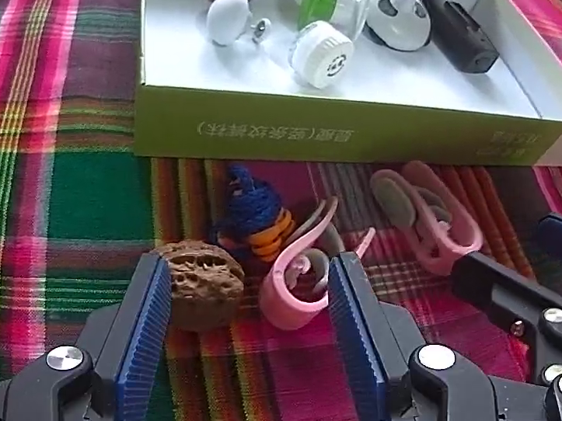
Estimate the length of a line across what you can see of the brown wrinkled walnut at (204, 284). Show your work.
True span ≈ 2.7 cm
Opposite edges: (196, 240), (213, 328)
Apparent span = √((213 − 196)² + (328 − 240)²) = 90 px
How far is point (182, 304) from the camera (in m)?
0.128
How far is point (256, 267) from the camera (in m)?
0.157
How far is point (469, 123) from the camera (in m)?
0.186
